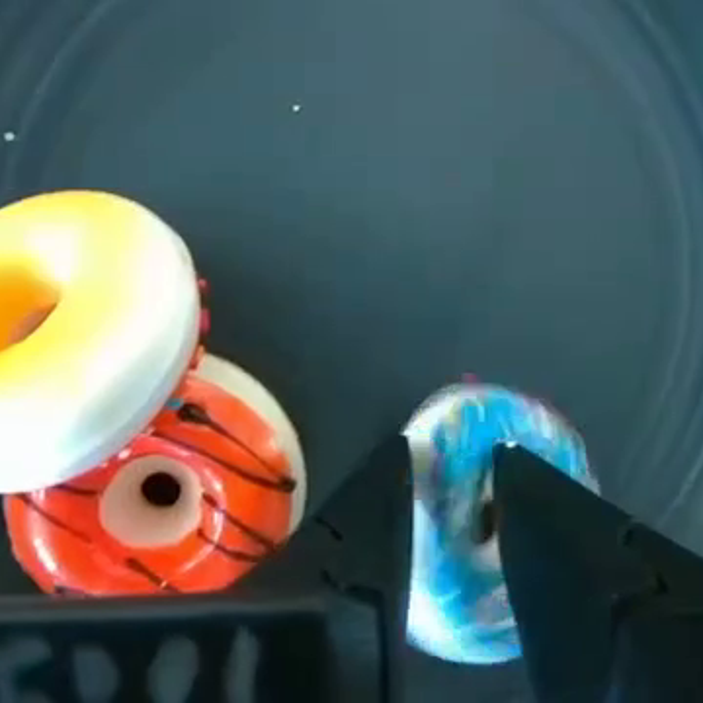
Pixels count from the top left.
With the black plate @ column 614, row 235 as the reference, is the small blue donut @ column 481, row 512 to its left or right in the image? left
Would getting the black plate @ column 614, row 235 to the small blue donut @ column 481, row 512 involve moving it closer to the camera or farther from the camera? closer
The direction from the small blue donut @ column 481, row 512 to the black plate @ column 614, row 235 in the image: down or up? up
